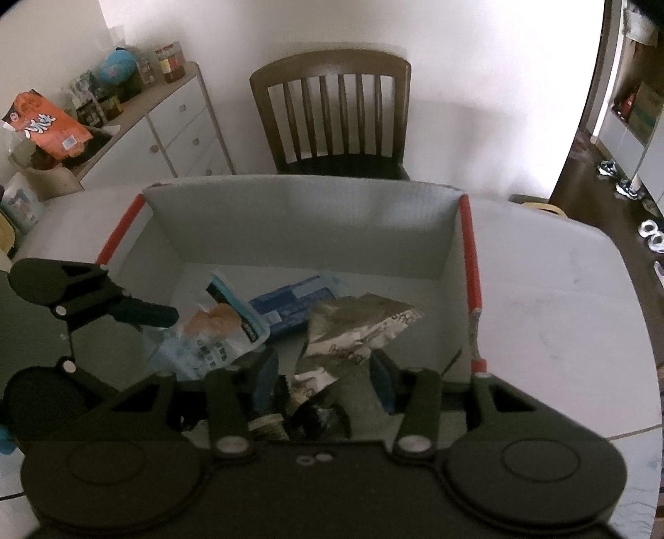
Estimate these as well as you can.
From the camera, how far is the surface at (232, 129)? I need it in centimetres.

101.9 cm

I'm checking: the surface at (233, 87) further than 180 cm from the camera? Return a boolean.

false

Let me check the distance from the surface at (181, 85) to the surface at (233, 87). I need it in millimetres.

185 mm

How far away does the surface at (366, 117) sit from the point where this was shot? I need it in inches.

33.7 in

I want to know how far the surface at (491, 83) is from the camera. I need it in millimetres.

677 mm

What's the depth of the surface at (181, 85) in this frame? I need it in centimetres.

74.8 cm

